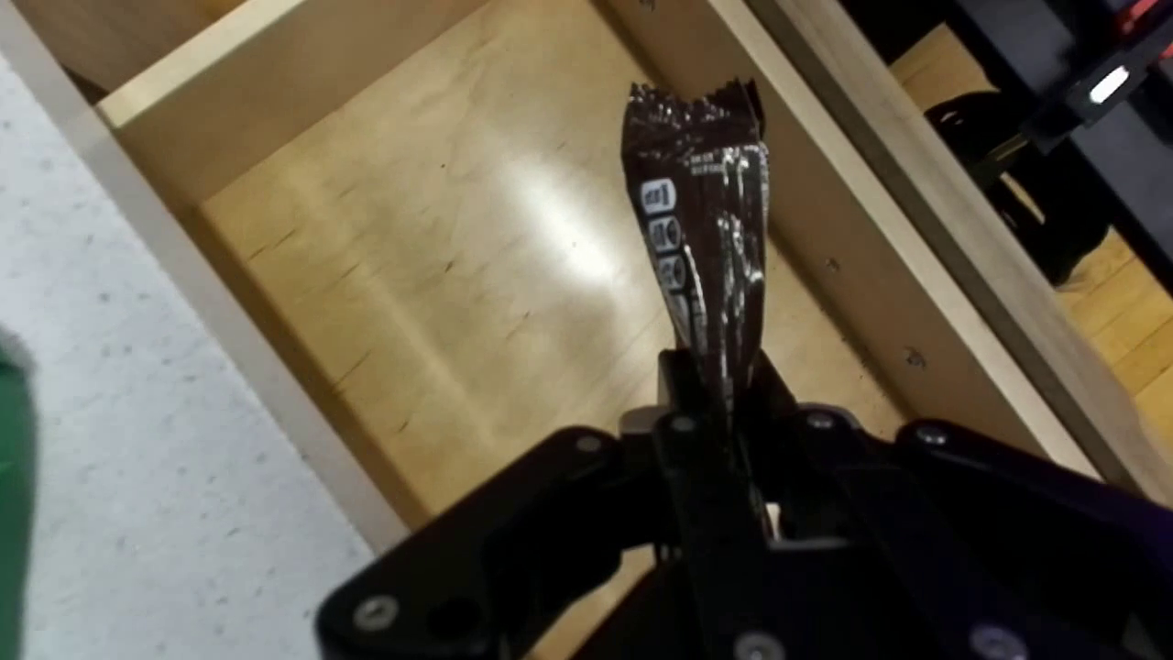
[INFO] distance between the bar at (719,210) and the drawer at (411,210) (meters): 0.25
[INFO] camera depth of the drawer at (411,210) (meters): 0.36
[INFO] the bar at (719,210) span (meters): 0.06
